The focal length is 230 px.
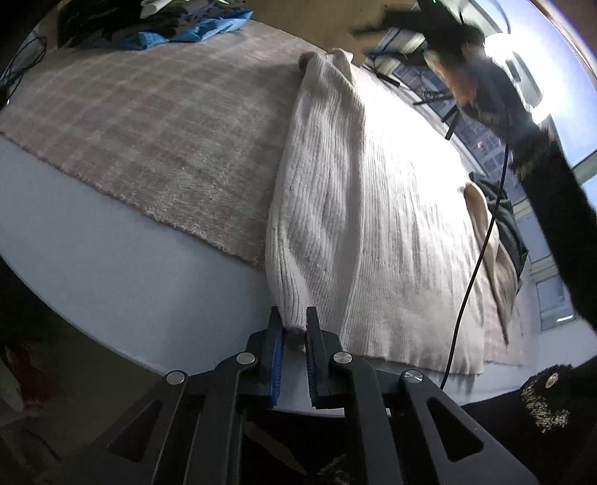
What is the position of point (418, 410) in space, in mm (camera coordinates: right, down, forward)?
(37, 47, 49)

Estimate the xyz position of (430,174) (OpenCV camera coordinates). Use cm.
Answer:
(21.0, -12.1, 30.3)

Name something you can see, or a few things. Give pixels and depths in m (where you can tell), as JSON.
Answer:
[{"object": "white ribbed knit sweater", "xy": [335, 205], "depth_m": 0.176}, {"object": "pinkish checked blanket", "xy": [149, 130], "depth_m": 0.139}, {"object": "beige garment", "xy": [493, 240], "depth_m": 0.313}, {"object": "black fuzzy sleeve", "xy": [552, 208]}, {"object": "black cable", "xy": [476, 270]}, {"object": "dark bag", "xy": [511, 223]}]

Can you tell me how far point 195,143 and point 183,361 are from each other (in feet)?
0.50

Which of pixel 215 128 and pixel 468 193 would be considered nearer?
pixel 215 128

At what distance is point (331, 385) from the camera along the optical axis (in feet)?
0.23

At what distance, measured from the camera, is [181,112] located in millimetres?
158

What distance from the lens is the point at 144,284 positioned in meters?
0.11

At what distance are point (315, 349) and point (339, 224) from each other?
107 millimetres

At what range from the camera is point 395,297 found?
0.18 meters

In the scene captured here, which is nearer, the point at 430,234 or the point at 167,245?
the point at 167,245

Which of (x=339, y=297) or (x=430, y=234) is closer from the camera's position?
(x=339, y=297)

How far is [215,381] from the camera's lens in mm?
64

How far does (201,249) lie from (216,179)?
0.05 m

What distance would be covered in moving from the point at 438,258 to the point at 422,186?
0.342 ft

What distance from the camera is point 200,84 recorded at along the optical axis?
0.592 feet

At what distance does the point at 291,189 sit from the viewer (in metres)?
0.16

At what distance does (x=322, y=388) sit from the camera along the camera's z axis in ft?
0.23
